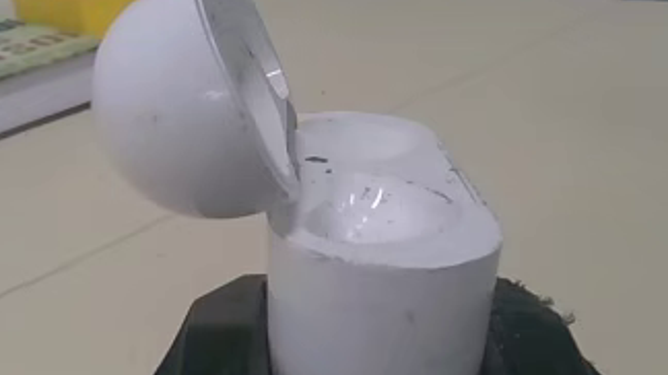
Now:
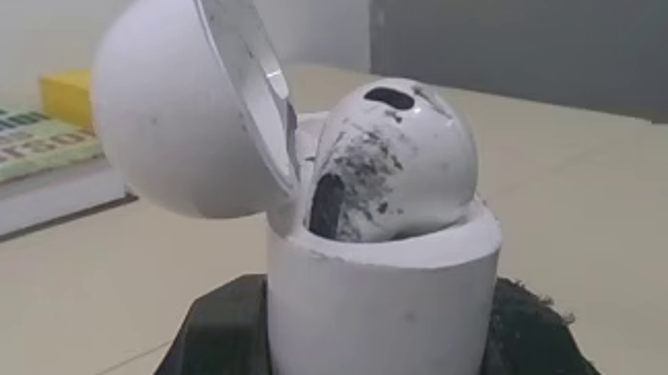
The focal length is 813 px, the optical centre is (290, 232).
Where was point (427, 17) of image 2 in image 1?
out of view
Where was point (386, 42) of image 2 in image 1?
out of view
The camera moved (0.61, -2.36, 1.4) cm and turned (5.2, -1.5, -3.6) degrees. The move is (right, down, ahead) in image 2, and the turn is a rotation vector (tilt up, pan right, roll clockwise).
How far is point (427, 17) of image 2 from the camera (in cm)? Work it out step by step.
Same point in image 1: out of view, so can't triangulate
Depth by eye ≈ 84.4 cm
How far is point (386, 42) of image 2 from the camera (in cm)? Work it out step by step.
Same point in image 1: out of view, so can't triangulate
Depth by eye ≈ 89.3 cm
